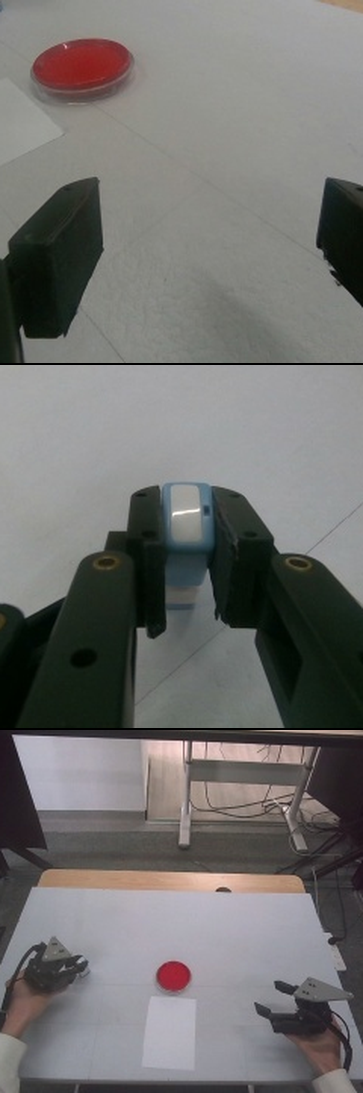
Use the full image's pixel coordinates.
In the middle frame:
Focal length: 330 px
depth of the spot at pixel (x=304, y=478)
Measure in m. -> Approximately 0.163 m
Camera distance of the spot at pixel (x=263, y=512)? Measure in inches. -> Approximately 6.1 in
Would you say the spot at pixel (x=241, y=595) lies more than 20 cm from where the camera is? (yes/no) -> No
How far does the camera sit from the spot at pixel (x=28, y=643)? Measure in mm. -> Approximately 65 mm
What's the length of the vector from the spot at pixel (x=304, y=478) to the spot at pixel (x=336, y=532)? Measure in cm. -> Approximately 3.1 cm
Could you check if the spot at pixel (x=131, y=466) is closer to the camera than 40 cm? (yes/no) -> Yes
